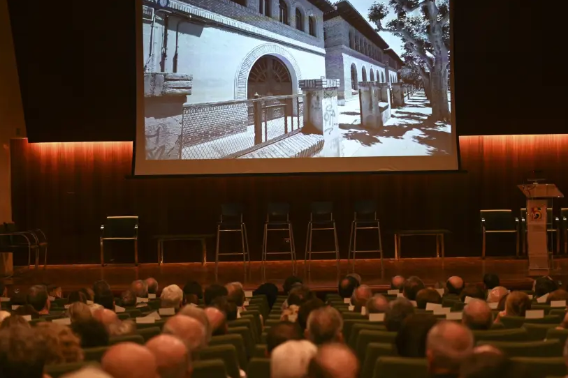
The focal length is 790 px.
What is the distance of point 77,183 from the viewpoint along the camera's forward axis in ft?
41.6

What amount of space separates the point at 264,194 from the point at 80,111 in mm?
3148

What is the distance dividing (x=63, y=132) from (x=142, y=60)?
201 centimetres

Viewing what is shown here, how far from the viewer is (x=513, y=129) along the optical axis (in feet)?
40.9

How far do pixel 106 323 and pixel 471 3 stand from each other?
31.1 feet

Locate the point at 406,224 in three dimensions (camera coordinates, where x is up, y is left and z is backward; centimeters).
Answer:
(-58, -196, -1263)

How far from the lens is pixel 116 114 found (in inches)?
489

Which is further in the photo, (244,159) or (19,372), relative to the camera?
(244,159)

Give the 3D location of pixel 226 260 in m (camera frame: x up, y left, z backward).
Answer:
(-1.14, 0.91, -12.55)

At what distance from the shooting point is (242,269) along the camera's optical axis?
11.3m

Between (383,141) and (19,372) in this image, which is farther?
(383,141)

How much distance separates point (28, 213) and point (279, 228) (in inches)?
158

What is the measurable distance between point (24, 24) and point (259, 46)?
3.64 metres

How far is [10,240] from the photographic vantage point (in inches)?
443

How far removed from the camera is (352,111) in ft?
38.3

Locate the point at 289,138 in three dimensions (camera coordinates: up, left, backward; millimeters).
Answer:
(741, -82, -11595)

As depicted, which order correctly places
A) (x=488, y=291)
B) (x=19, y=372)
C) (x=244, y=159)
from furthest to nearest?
(x=244, y=159) > (x=488, y=291) > (x=19, y=372)

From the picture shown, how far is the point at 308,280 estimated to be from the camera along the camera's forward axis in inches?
391

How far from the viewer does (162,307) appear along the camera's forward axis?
18.6 ft

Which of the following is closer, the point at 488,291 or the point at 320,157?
the point at 488,291

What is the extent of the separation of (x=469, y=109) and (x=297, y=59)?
2890 millimetres

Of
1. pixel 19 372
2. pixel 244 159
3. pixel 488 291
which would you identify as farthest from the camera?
pixel 244 159

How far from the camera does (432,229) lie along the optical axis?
41.3ft
